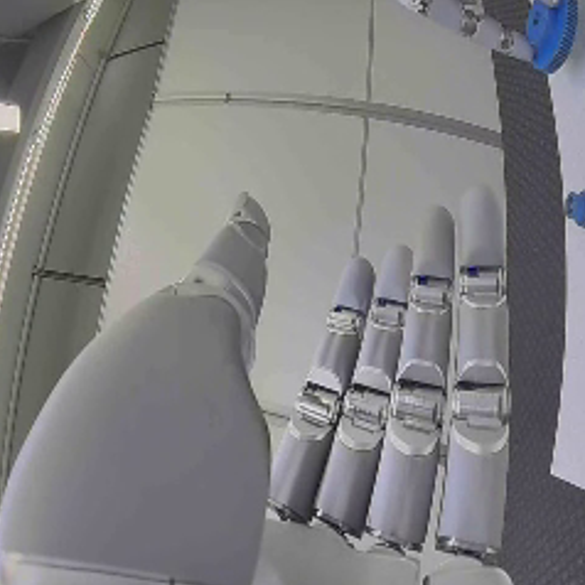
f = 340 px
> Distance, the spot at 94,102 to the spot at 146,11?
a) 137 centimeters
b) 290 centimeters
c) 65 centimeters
c
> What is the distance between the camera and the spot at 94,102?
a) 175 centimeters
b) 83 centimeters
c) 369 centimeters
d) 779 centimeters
a
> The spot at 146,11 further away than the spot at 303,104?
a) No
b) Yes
b
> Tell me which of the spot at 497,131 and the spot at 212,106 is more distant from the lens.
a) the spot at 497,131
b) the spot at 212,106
b
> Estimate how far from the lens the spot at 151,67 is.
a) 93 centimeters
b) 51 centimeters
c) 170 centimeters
c
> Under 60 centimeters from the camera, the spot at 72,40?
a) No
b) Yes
a
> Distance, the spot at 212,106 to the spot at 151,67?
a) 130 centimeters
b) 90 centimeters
b
